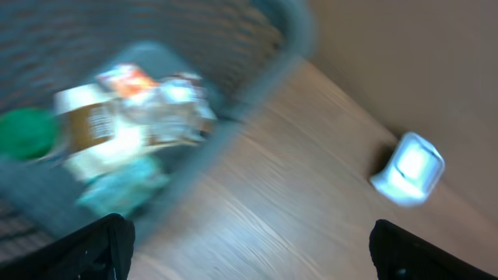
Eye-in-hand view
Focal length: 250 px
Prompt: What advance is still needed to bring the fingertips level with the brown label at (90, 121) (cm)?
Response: 29.0 cm

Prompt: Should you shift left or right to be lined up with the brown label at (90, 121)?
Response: Left

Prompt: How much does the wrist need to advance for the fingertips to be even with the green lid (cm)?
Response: 23.1 cm

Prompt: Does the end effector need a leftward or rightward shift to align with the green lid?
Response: Left

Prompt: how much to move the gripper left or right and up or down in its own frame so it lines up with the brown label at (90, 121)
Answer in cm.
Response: Left 24.7 cm and down 7.2 cm

